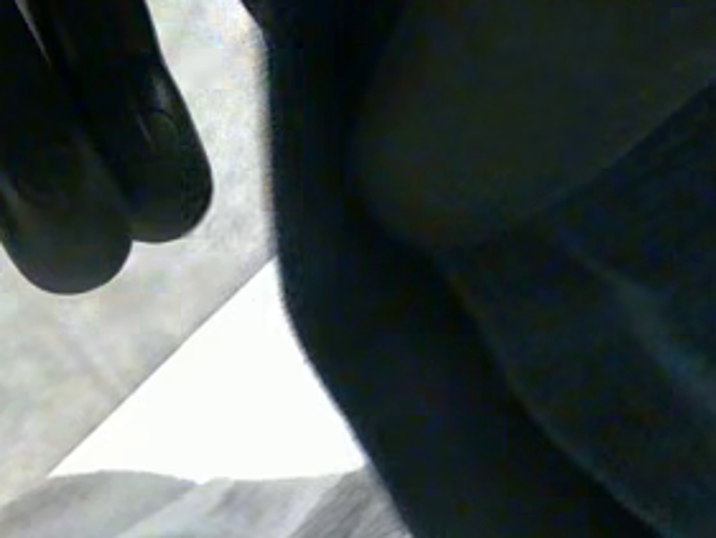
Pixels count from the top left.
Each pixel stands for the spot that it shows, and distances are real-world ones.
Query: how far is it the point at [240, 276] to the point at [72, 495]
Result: 29.1 centimeters
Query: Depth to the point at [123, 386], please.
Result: 70.2 centimeters
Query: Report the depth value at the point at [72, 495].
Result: 48.9 centimeters
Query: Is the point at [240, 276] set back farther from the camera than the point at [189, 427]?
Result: yes
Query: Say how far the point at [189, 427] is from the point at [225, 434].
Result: 4.4 centimeters
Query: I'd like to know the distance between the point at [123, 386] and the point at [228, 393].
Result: 12.3 centimeters
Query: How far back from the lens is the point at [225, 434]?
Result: 57.3 centimeters
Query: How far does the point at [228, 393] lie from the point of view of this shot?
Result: 61.5 centimeters
